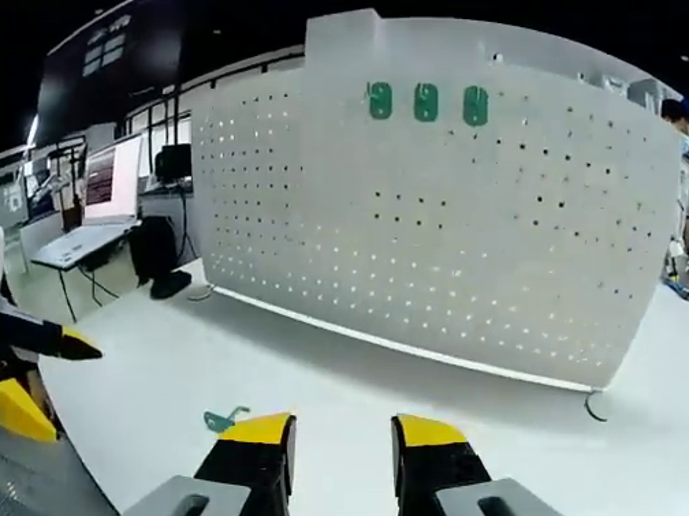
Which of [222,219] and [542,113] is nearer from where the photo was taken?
[542,113]

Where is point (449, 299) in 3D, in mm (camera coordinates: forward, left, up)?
(327, -125, -48)

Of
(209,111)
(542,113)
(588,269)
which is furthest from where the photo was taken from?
(209,111)

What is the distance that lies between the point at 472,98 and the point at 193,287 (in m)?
0.57

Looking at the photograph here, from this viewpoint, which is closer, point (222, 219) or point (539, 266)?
point (539, 266)

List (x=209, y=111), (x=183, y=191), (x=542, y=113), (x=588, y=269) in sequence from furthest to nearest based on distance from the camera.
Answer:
(x=183, y=191)
(x=209, y=111)
(x=588, y=269)
(x=542, y=113)

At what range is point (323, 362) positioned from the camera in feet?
1.16

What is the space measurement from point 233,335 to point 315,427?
0.21 meters

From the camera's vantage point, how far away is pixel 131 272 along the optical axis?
224.5 cm

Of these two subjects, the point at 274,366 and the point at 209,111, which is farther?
the point at 209,111

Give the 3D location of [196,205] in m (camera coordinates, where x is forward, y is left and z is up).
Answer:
(0.476, 0.271, 0.101)

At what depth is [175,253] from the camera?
2337 millimetres

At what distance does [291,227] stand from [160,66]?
20.36 inches

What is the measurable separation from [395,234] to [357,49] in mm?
2881

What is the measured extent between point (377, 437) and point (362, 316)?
17.5 cm

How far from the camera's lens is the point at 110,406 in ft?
0.76

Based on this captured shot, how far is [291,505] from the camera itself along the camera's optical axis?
0.17 m

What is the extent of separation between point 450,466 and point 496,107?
30.2 cm

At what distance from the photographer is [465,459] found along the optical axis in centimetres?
6.2

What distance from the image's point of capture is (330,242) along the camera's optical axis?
0.38 metres

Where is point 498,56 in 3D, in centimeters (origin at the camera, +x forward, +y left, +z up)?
(157.8, -116.6, 157.1)

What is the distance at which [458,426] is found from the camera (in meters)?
0.25

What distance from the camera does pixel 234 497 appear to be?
0.04 metres
